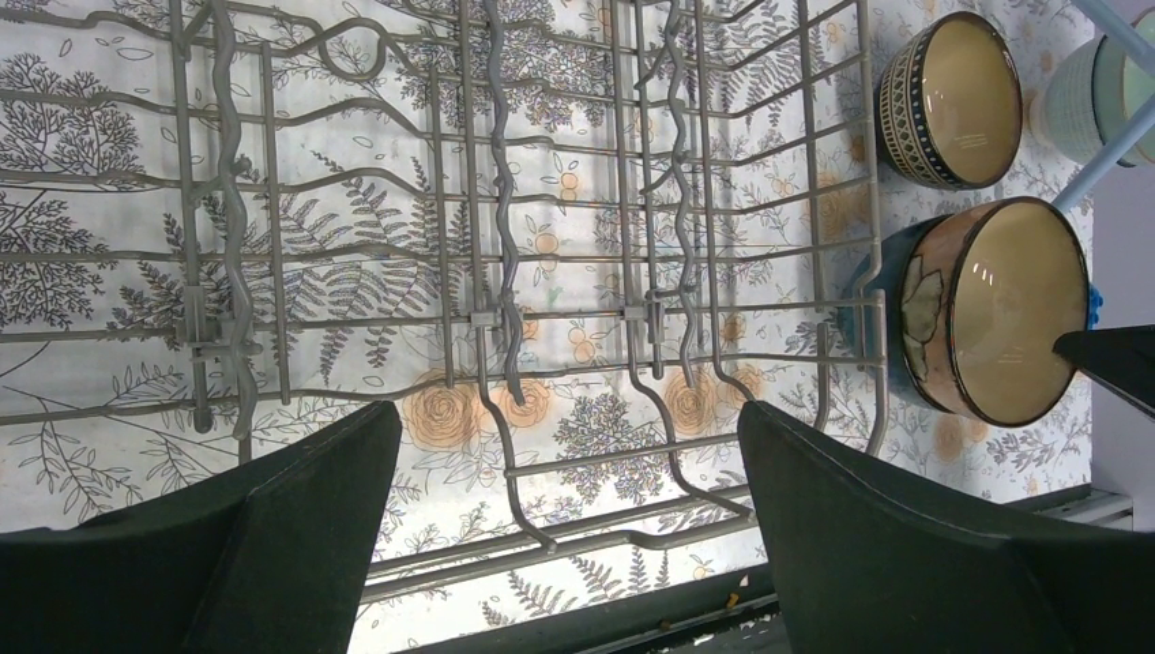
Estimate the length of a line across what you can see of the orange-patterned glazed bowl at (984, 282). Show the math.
True size ≈ 12.9 cm
Edges: (962, 213), (1011, 425)
Size in the image = √((1011 - 962)² + (425 - 213)²) = 218 px
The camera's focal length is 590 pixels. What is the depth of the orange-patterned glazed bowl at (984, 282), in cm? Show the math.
Distance = focal length × true size / size in the image = 590 × 12.9 / 218 = 34.9 cm
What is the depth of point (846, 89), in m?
0.408
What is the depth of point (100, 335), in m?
0.221
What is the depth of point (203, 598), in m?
0.071
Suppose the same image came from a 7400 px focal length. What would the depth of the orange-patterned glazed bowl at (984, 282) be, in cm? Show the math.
Distance = focal length × true size / size in the image = 7400 × 12.9 / 218 = 437.9 cm
